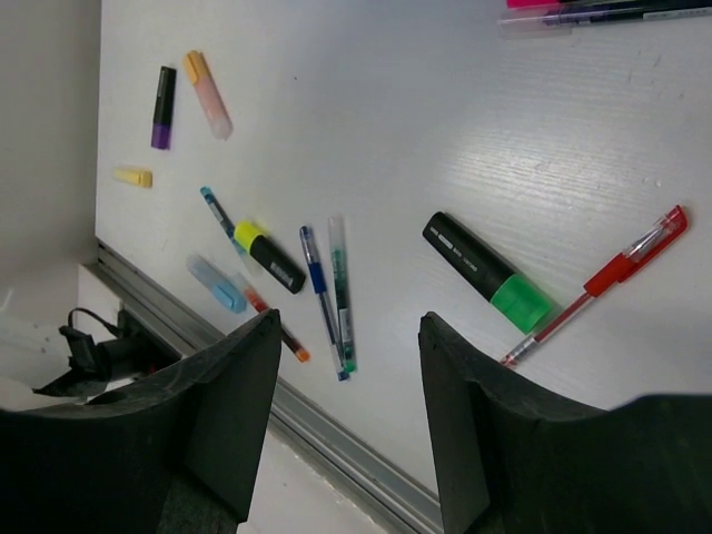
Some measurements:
Q: When you look at this picture and think about how far things are from the camera, which would you say is nearer, the purple marker near x=162, y=107 or the yellow highlighter near x=267, y=254?
A: yellow highlighter
Q: I want to know how far the purple marker near x=162, y=107 is from the green highlighter near x=487, y=274. Give it in inches.
A: 19.2
Q: How much distance separates the camera from the green highlighter near x=487, y=274? Give it in inches.
A: 11.6
Q: Guess how far the blue pen near x=318, y=293 is from the lens. Give it in inches.
A: 16.2
Q: Need to know if the surface at x=297, y=60 is further from the camera than the surface at x=473, y=367. (Y/N)
A: Y
